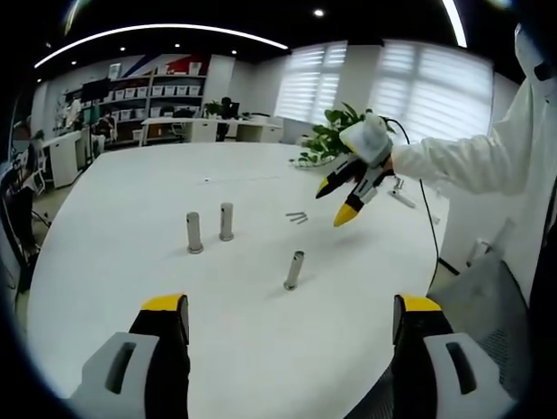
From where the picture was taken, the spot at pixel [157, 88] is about 3412mm away.
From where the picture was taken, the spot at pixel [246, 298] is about 227mm away.
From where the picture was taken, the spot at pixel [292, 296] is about 243mm away.
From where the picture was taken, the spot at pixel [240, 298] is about 226mm away.
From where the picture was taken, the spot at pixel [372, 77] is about 2031mm away.
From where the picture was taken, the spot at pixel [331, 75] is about 2685mm away.
